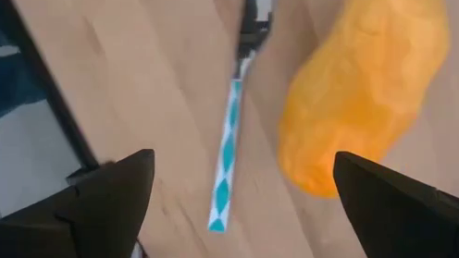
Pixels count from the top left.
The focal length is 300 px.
Switching sharp focus from the slim knife located at [238, 100] to the yellow-orange oblong fruit located at [363, 80], should the focus distance move nearer or farther?
1) nearer
2) farther
-> 1
If you push the yellow-orange oblong fruit located at [363, 80] sideways from its right side, as seen from the camera, does it move toward the gripper or away from the gripper?
1) toward the gripper
2) away from the gripper
-> 1
If a depth map placed the slim knife located at [238, 100] at the distance where the yellow-orange oblong fruit located at [363, 80] really is, would the mapped distance for the slim knife located at [238, 100] be too low or too high?
1) too low
2) too high
-> 1
Suppose a robot must pull the yellow-orange oblong fruit located at [363, 80], not push it, so it ends up further off-centre in the image. Which side of the yellow-orange oblong fruit located at [363, 80] should the gripper hold, left or right?
1) right
2) left
-> 1
